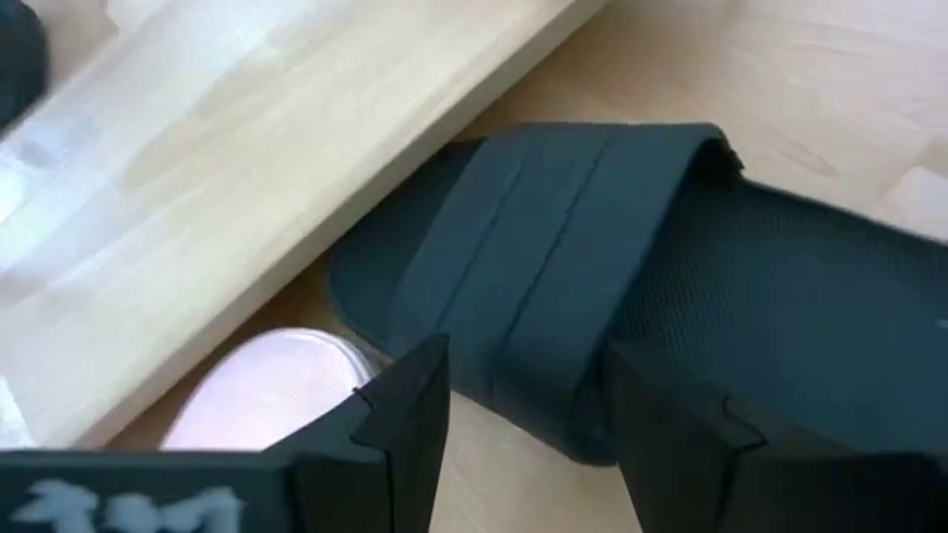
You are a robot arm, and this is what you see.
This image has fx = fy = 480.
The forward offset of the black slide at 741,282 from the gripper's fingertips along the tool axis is 3.1 centimetres.
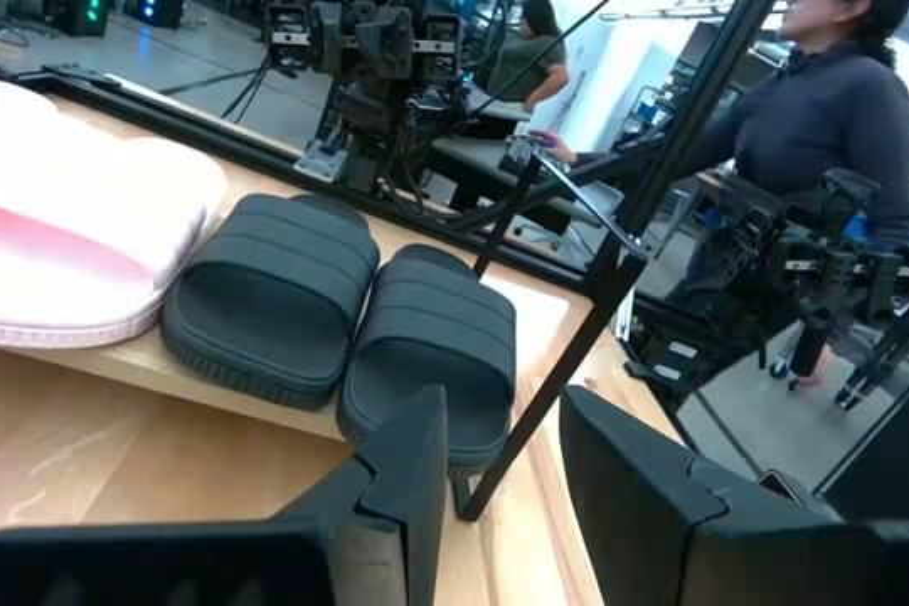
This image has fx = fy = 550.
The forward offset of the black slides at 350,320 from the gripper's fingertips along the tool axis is 16.5 centimetres.
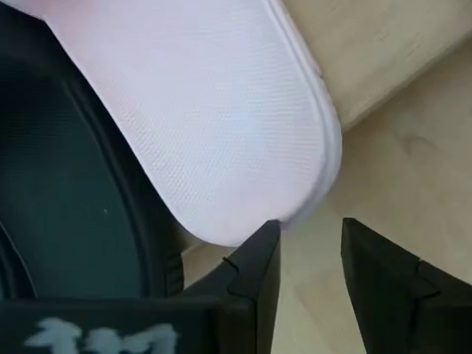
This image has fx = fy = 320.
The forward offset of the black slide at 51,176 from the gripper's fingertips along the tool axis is 4.6 centimetres.
